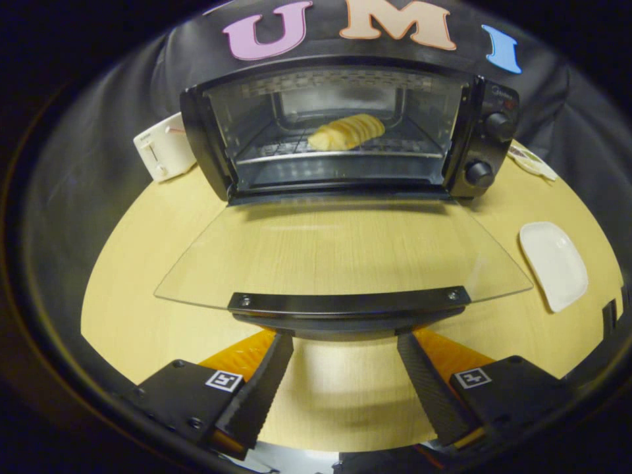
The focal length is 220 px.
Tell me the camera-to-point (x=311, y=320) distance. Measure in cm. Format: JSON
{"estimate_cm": 11.6}
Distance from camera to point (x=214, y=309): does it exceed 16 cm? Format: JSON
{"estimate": true}
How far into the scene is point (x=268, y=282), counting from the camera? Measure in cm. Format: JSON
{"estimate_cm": 21.1}
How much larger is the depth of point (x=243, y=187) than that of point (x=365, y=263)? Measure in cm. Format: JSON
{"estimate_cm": 4.6}
